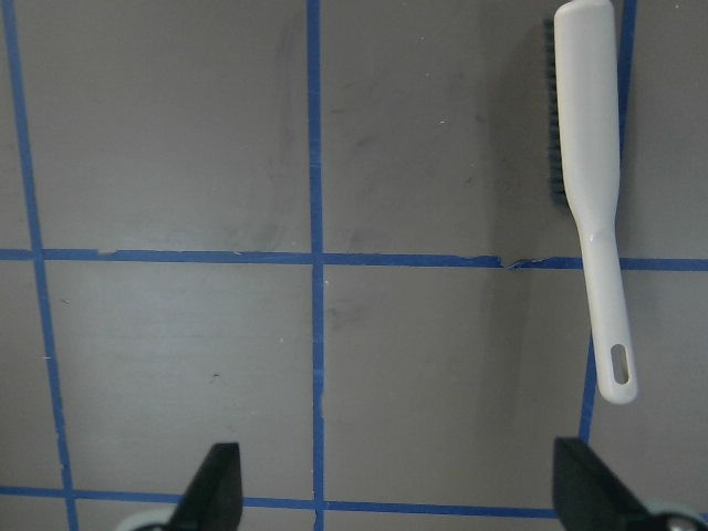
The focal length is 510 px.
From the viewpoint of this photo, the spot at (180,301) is 44.6 cm away.
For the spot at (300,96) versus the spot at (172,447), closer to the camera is the spot at (300,96).
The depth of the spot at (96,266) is 44.3 cm.
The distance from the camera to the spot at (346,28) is 38.9 cm.
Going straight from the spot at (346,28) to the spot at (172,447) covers 39.7 cm.
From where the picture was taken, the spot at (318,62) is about 39.6 cm away.
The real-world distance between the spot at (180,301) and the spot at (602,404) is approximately 37.7 cm.
